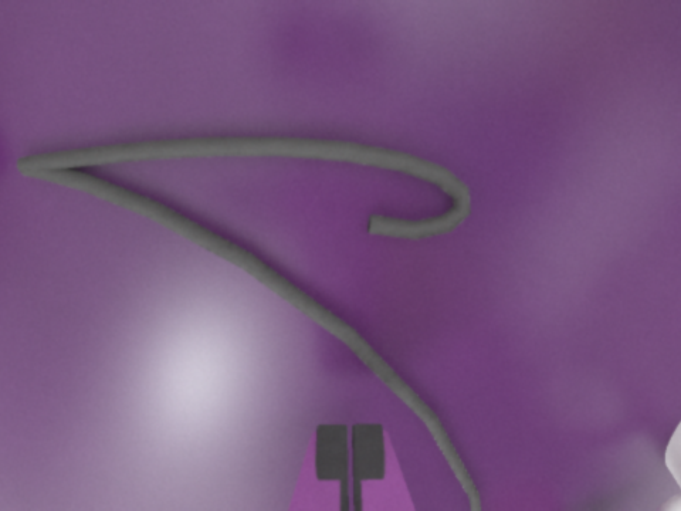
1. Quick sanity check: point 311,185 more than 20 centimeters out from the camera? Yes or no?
No
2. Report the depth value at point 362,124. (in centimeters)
7.7 centimeters
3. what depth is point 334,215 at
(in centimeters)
8.4 centimeters
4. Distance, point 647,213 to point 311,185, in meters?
0.077 meters
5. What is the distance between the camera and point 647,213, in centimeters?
8.6 centimeters
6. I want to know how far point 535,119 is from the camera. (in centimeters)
7.7 centimeters
